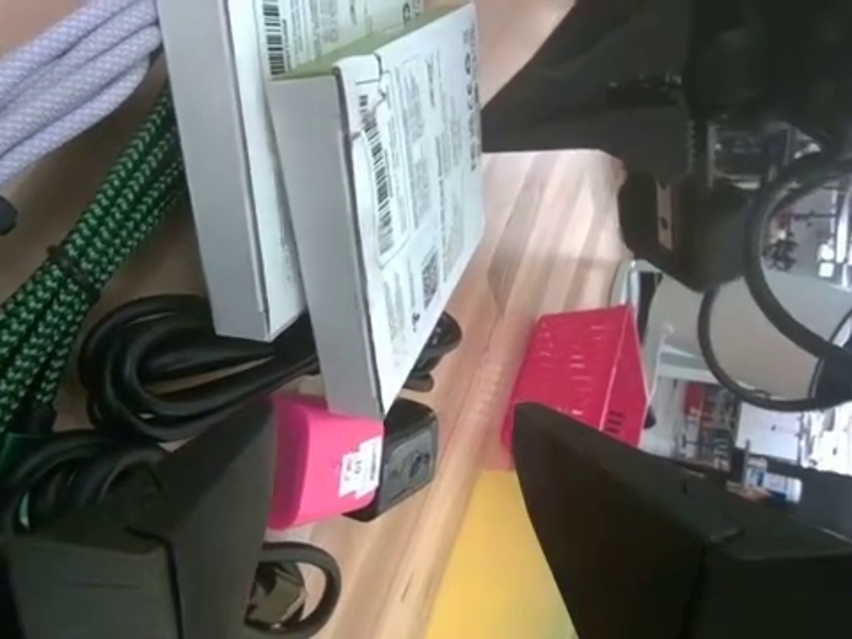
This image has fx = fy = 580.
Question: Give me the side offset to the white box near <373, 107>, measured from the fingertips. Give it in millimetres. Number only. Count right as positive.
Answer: -4

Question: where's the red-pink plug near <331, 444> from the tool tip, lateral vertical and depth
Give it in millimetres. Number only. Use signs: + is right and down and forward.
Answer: -14, 28, 36

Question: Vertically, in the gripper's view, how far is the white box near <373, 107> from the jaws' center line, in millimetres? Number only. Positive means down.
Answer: -56

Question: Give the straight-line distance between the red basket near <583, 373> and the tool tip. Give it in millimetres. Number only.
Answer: 266

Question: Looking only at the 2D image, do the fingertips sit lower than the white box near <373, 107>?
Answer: yes

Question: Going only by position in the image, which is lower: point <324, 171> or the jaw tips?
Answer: the jaw tips

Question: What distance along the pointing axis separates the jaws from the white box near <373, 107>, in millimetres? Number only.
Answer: 33

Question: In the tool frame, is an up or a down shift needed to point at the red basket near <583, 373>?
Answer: down

